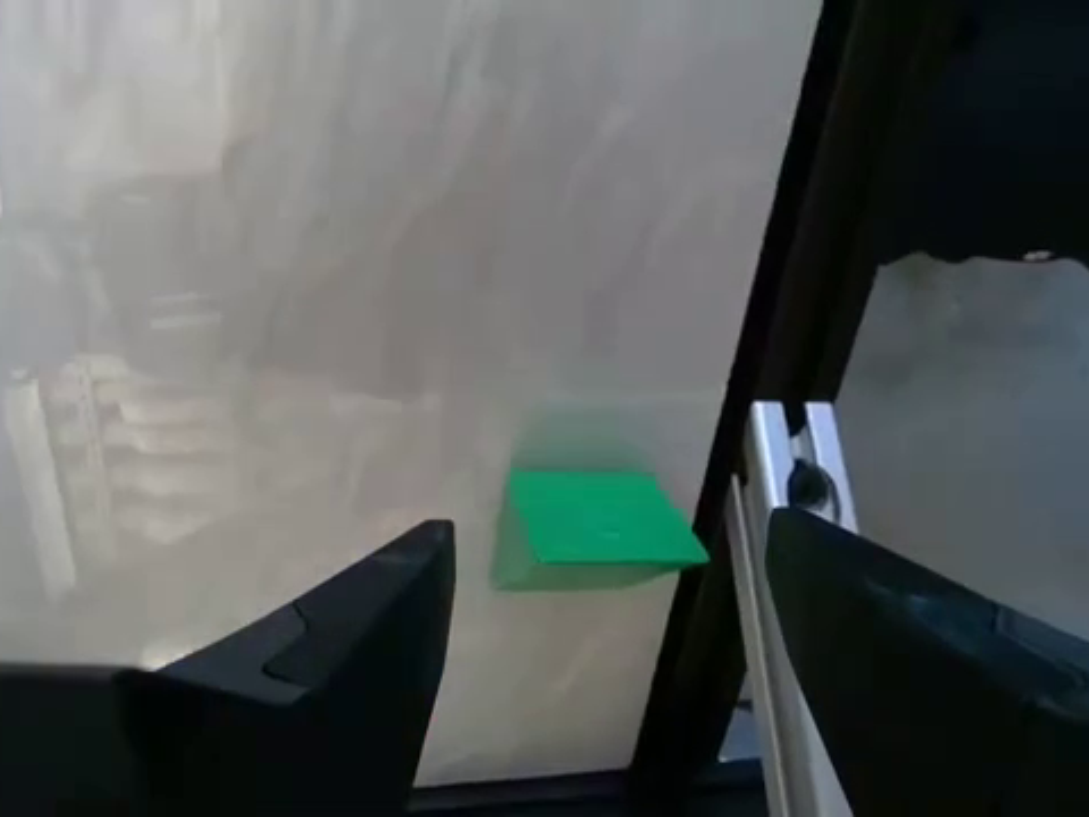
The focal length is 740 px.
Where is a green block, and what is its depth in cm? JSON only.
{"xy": [593, 532], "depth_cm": 13.5}
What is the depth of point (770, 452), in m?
0.146
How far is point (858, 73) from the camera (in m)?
0.122
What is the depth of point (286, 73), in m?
0.110
